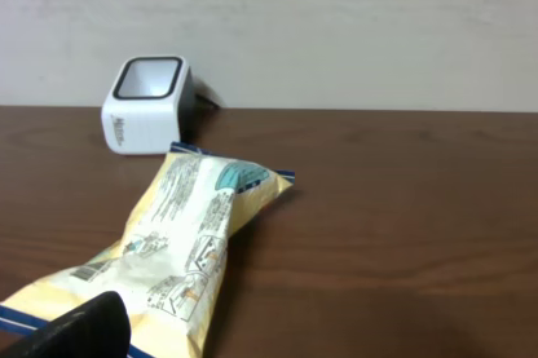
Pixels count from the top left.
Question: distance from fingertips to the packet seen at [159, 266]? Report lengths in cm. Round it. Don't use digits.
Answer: twenty-two centimetres

